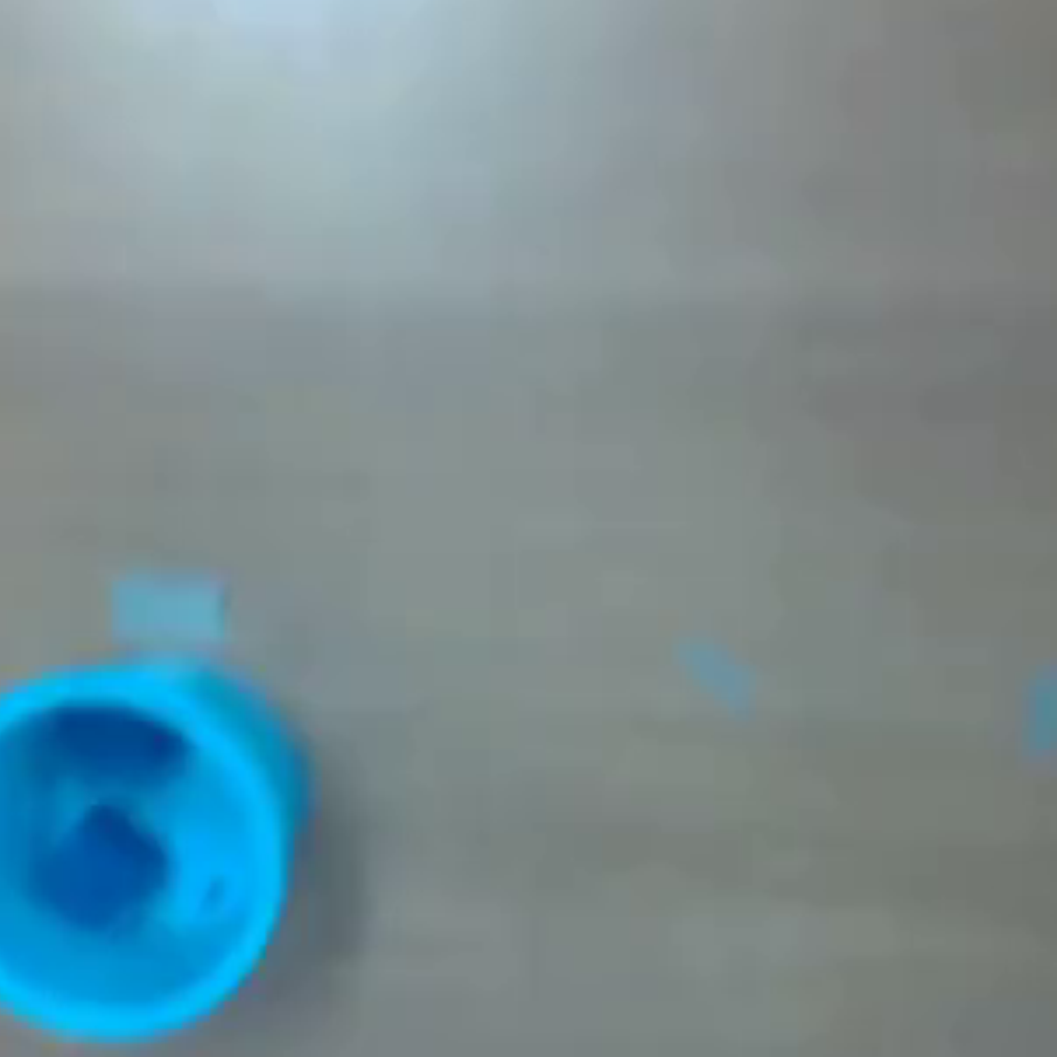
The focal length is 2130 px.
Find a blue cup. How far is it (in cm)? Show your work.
Position in the image: (110, 817)
Endpoints: (60, 1029), (151, 662)
Size in pixels = √((151 − 60)² + (1029 − 662)²) = 378 px
Physical size ≈ 10.3 cm
Distance from the camera = focal length × physical size ÷ size in pixels = 2130 × 10.3 ÷ 378 = 58.0 cm
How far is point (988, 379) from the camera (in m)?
0.581
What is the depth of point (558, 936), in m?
0.638
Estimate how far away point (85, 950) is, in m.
0.613
